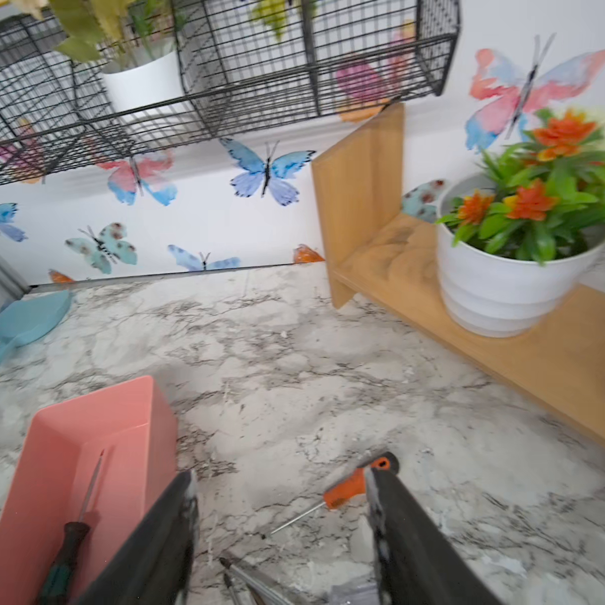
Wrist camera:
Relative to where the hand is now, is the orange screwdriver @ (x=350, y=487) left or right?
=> right
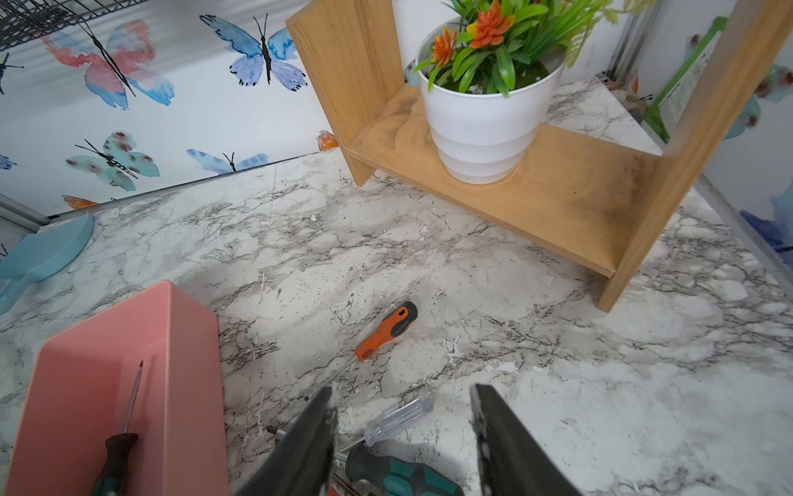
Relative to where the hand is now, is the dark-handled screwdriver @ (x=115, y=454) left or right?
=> left
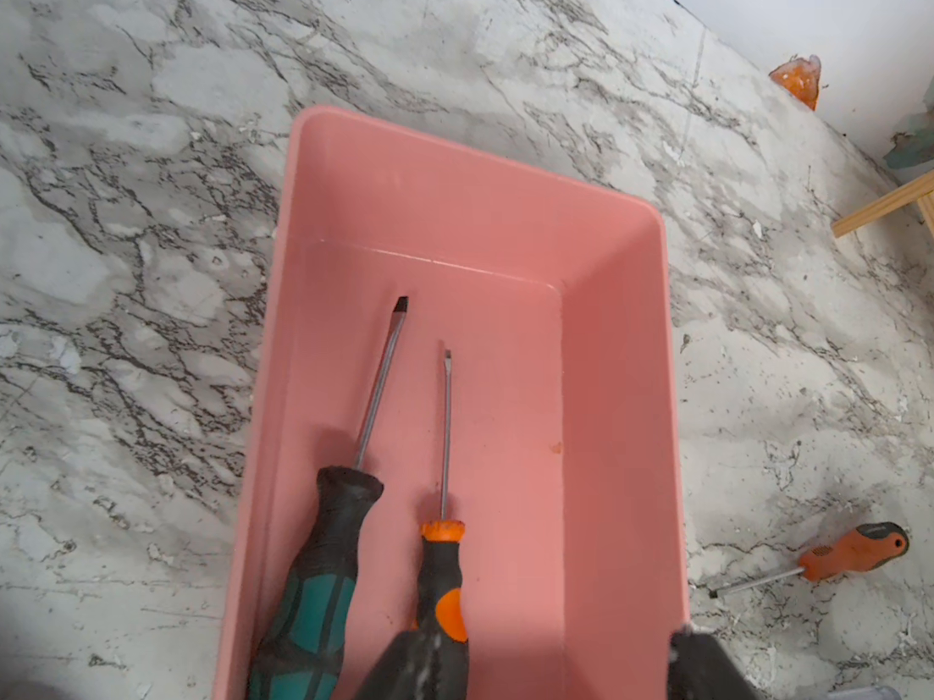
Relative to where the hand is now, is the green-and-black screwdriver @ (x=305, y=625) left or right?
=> left
